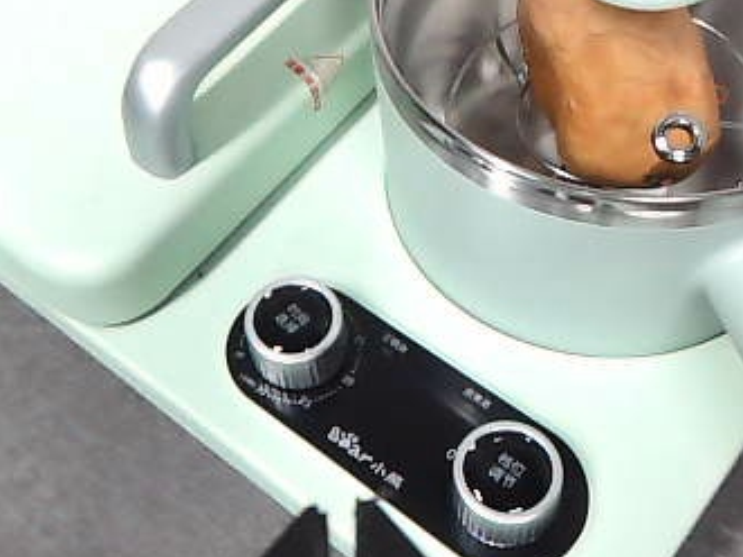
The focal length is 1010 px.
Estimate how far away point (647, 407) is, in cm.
33.0
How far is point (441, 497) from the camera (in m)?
0.32
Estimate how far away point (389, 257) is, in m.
0.37
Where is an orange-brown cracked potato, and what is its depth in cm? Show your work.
Pixel: (611, 68)
Edges: (530, 81), (702, 38)
Size in pixels = √((702 − 530)² + (81 − 38)²) = 177 px
Actual size ≈ 5.5 cm
Distance from the camera = focal length × actual size / size in pixels = 1010 × 5.5 / 177 = 31.4 cm
